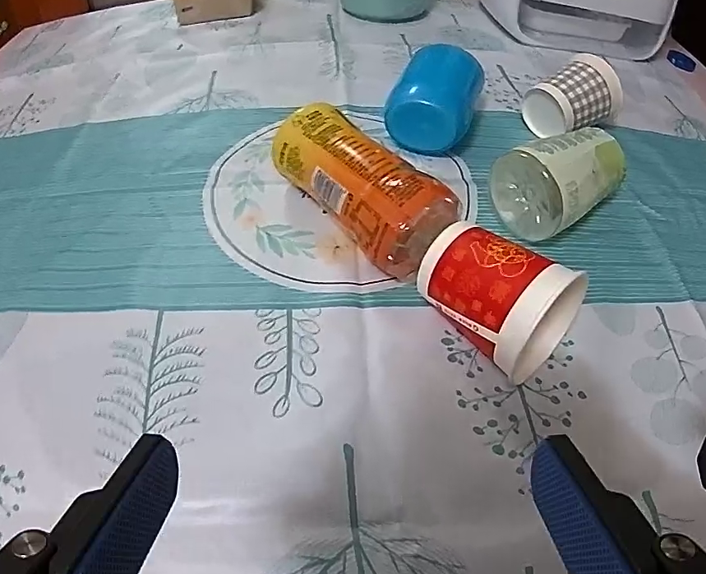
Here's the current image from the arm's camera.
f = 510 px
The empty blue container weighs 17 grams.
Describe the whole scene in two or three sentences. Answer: Several drink containers lie on their sides on a table covered with a plant-patterned cloth that has a teal band across it. Parts of a white object and a few other items show along the far edge. Two dark gripper fingers with blue inner surfaces reach in from the bottom of the view.
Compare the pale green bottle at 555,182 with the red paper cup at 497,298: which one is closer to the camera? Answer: the red paper cup
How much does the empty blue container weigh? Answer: The empty blue container weighs 17 grams.
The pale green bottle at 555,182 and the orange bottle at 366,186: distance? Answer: 122 millimetres
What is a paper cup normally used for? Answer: It is normally used for holding a drink.
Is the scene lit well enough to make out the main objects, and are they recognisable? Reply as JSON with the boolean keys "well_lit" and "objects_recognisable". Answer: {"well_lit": true, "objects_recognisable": true}
